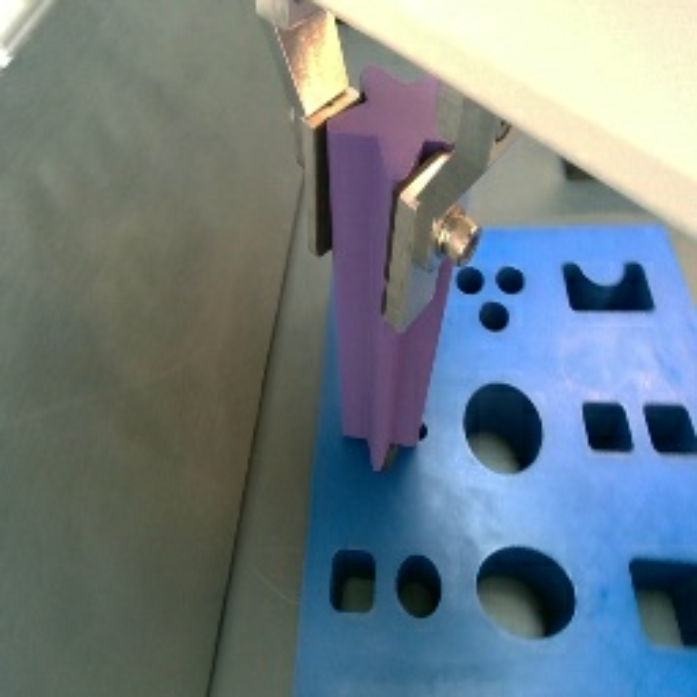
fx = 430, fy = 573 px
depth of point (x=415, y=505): 23 centimeters.
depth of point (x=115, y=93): 30 centimeters.
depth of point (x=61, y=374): 23 centimeters.
